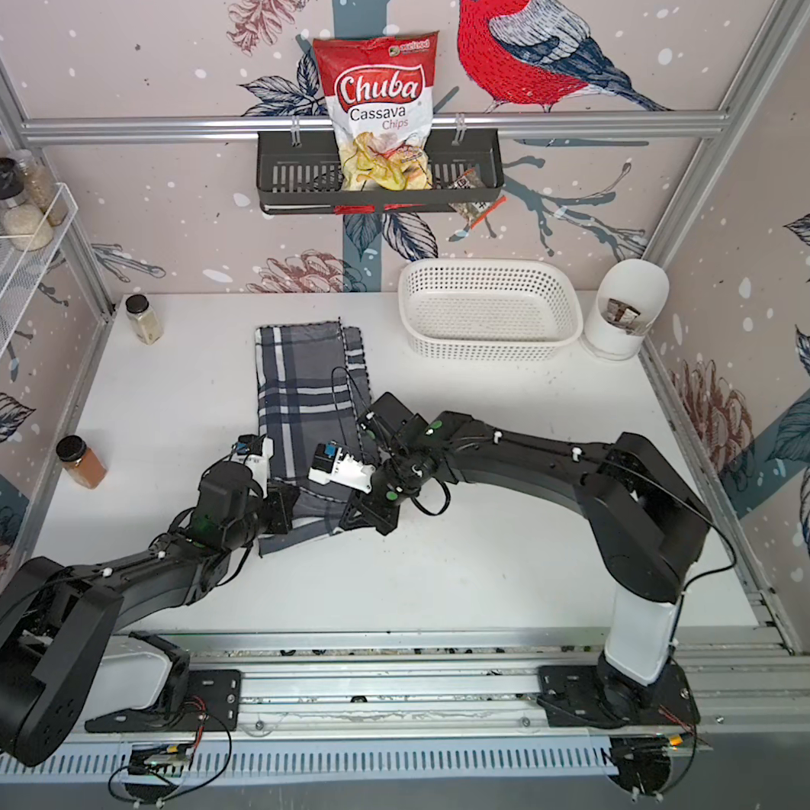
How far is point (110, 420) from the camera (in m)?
1.046
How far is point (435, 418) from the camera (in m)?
0.711
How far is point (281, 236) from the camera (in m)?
1.168
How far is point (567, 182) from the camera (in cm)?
108.9
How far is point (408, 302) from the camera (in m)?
1.225
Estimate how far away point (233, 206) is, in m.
1.109
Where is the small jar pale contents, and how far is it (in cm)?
(146, 327), 113.0 cm
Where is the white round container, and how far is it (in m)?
(628, 297), 1.068 m
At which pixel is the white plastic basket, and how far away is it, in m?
(448, 310), 1.210 m
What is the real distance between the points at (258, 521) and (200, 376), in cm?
40.9
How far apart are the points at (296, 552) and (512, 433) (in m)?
0.419
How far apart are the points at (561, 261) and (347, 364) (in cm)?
53.3
